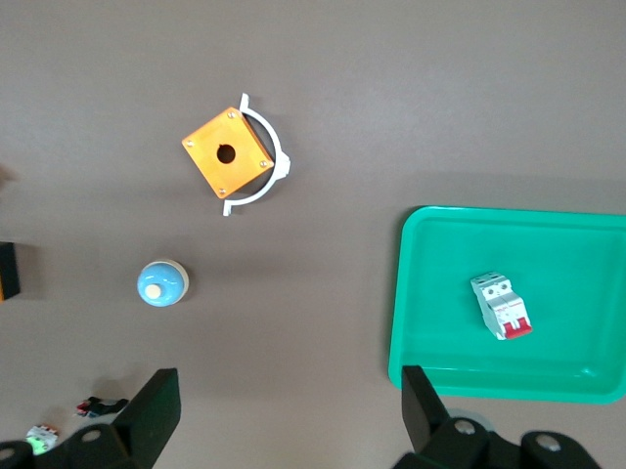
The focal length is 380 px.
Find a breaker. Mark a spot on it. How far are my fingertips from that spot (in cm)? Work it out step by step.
Where the fingertips would meet: at (290, 373), depth ≈ 16.4 cm
Breaker: at (502, 305), depth ≈ 45.4 cm
Ahead = object depth - fingertip depth = 45.4 - 16.4 = 29.0 cm
Right of the fingertips ≈ 23.6 cm
Down from the fingertips ≈ 2.4 cm
Total distance = sqrt(ahead^2 + right^2 + down^2) = sqrt(29.0^2 + 23.6^2 + 2.4^2) = 37.5 cm
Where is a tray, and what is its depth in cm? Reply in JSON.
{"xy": [411, 293], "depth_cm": 52.2}
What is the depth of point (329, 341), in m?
0.54
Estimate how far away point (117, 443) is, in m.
0.10
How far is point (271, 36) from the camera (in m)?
0.46
